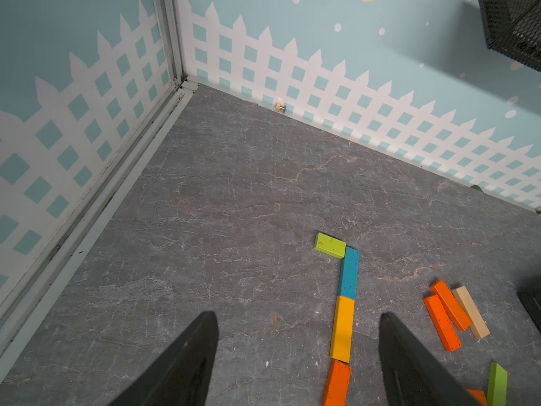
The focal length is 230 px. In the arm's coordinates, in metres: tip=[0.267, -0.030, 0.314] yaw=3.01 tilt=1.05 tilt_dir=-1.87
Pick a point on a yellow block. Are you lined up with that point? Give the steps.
Yellow block: at (344, 313)
Where the gripper would land, going straight down: (239, 342)
Offset right in the image ≈ 0.171 m
Offset up in the image ≈ 0.041 m
Image right, in the arm's axes = (cos(yaw), sin(yaw)) = (cos(3.01), sin(3.01)) = (-0.991, 0.131)
Image up, in the arm's axes = (-sin(yaw), cos(yaw)) = (-0.131, -0.991)
Move = offset right × image right + offset up × image up = 0.171 × (-0.991, 0.131) + 0.041 × (-0.131, -0.991) = (-0.175, -0.018) m
Target = tip + move = (0.267, -0.030) + (-0.175, -0.018) = (0.092, -0.048) m
Distance to move = √((-0.175)² + (-0.018)²) = 0.176 m
Lined up (within 0.02 m)? 0.176 ≥ 0.02, so no
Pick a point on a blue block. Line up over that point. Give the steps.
Blue block: at (351, 260)
Where the gripper would land, going straight down: (239, 342)
Offset right in the image ≈ 0.197 m
Offset up in the image ≈ 0.131 m
Image right, in the arm's axes = (cos(yaw), sin(yaw)) = (cos(3.01), sin(3.01)) = (-0.991, 0.131)
Image up, in the arm's axes = (-sin(yaw), cos(yaw)) = (-0.131, -0.991)
Move = offset right × image right + offset up × image up = 0.197 × (-0.991, 0.131) + 0.131 × (-0.131, -0.991) = (-0.212, -0.104) m
Target = tip + move = (0.267, -0.030) + (-0.212, -0.104) = (0.055, -0.134) m
Distance to move = √((-0.212)² + (-0.104)²) = 0.236 m
Lined up already (within 0.02 m)? 0.236 ≥ 0.02, so no
